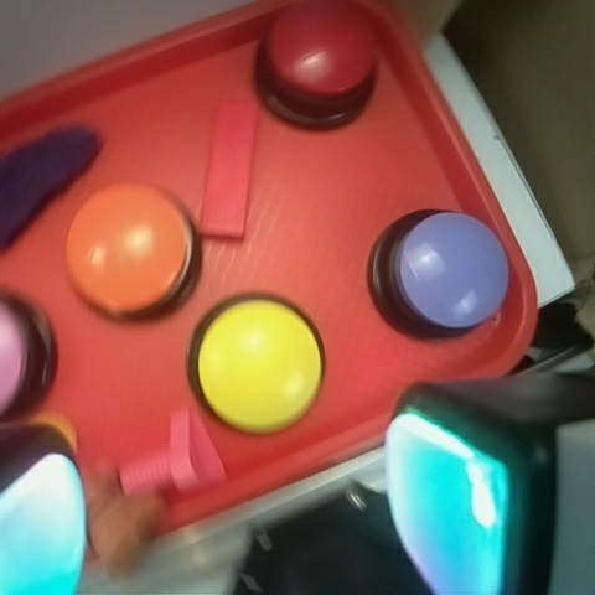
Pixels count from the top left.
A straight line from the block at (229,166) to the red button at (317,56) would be 8.9 centimeters long.
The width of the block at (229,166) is 2.8 centimeters.
